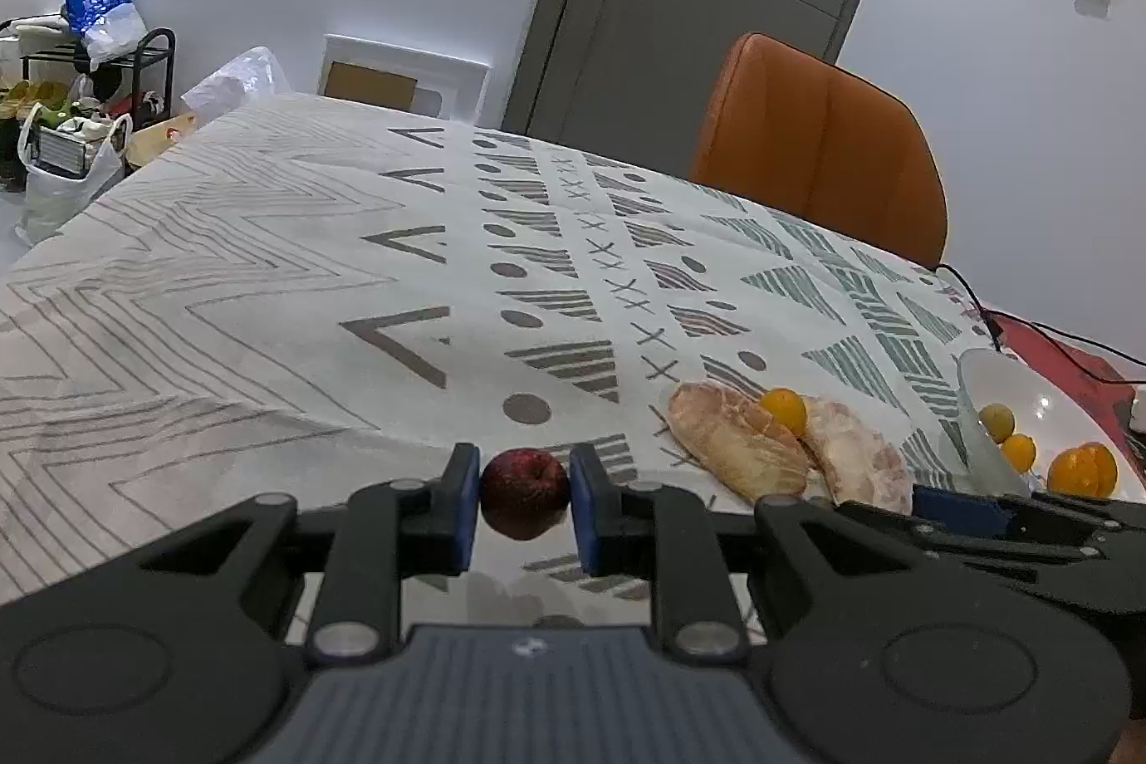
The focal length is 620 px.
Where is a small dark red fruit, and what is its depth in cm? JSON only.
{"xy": [522, 486], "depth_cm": 12.7}
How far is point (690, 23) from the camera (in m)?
1.54
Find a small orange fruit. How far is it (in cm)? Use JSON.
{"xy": [785, 404], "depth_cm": 25.4}
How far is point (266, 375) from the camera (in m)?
0.20
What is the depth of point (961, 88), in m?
1.08
